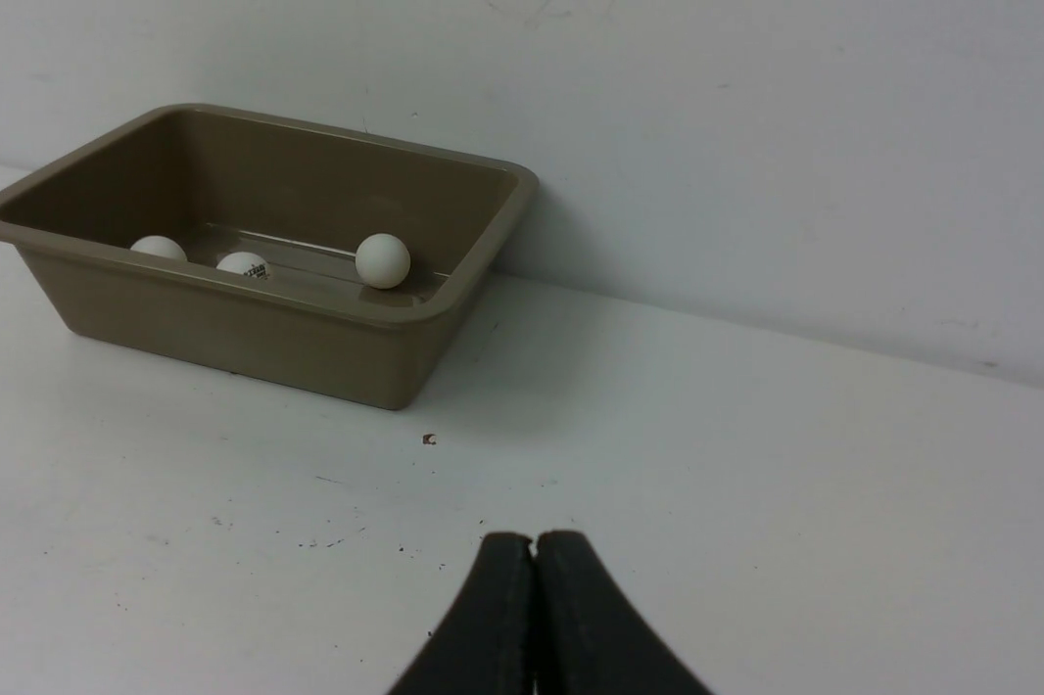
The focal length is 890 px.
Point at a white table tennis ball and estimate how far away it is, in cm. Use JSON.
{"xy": [383, 260], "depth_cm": 63.9}
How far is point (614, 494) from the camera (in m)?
0.500
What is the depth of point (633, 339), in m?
0.629
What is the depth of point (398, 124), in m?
0.659
